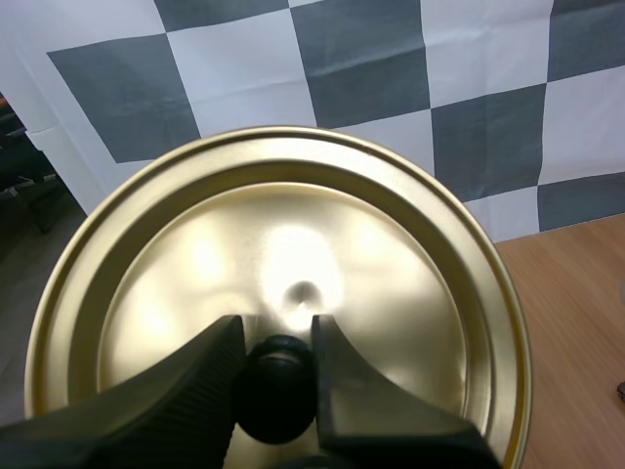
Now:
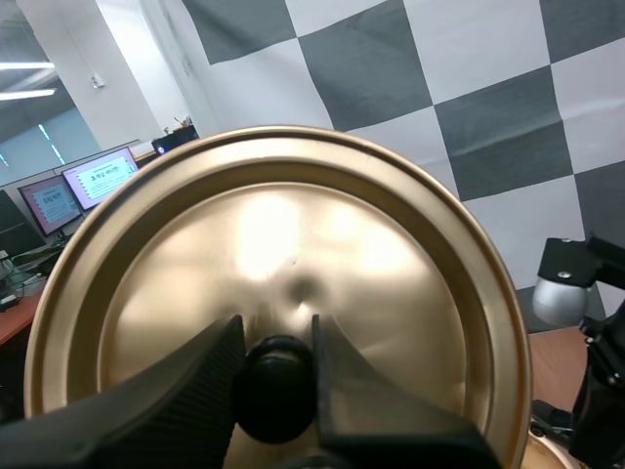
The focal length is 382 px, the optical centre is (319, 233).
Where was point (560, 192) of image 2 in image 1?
[417, 127]
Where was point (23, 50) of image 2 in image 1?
out of view
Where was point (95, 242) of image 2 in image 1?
moved
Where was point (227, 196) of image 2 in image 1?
moved
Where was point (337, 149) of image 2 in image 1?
moved
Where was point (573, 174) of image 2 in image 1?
[430, 108]
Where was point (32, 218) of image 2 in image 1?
out of view
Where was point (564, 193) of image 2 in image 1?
[422, 129]
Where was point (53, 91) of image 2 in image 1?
out of view
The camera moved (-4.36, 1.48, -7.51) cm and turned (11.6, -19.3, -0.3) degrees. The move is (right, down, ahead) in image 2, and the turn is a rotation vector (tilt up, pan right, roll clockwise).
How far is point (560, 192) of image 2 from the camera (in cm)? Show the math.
In image 1: (417, 127)
Lens distortion: small
Corrected for the turn = (417, 127) rotated by (-11.6, 19.3, 0.3) degrees = (567, 198)
Parallax in x = 567 - 560 = 7 px, too small to triangulate
Estimated depth ≈ 54.8 cm
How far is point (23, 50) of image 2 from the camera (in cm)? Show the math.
In image 1: out of view, so can't triangulate
Estimated depth ≈ 431.5 cm
